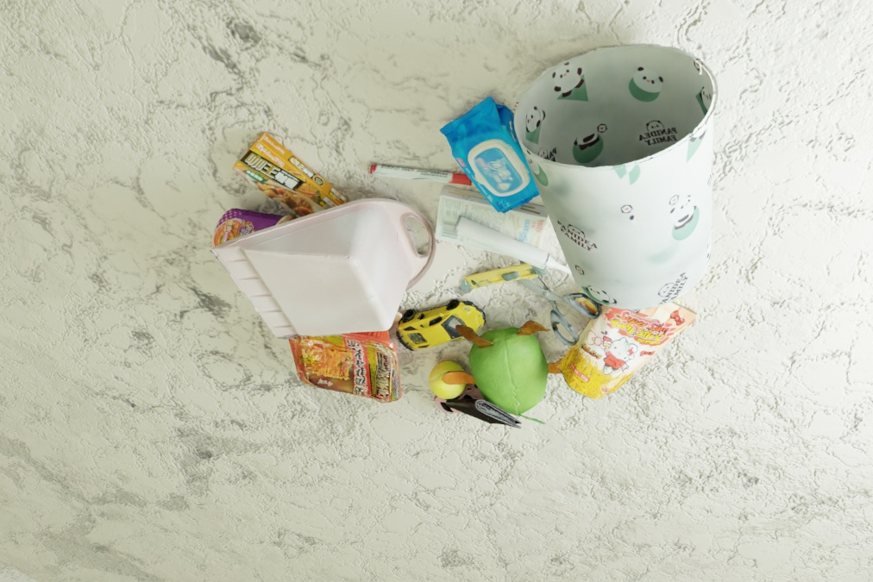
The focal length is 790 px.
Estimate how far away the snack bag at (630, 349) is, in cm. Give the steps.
Opposite edges: (574, 391), (673, 303)
Real span ≈ 20.0 cm
Span in the image = √((673 − 574)² + (391 − 303)²) = 132 px
Depth = focal length × real span / span in the image = 790 × 20.0 / 132 = 119.7 cm
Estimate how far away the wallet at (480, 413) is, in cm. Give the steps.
Opposite edges: (441, 402), (520, 424)
Real span ≈ 14.0 cm
Span in the image = √((520 − 441)² + (424 − 402)²) = 82 px
Depth = focal length × real span / span in the image = 790 × 14.0 / 82 = 134.9 cm
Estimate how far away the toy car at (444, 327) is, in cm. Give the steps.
Opposite edges: (395, 334), (484, 313)
Real span ≈ 15.0 cm
Span in the image = √((484 − 395)² + (334 − 313)²) = 91 px
Depth = focal length × real span / span in the image = 790 × 15.0 / 91 = 130.2 cm
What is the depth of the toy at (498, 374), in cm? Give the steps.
Opposite edges: (433, 372), (549, 372)
Real span ≈ 19.1 cm
Span in the image = 549 − 433 = 116 px
Depth = focal length × real span / span in the image = 790 × 19.1 / 116 = 130.1 cm
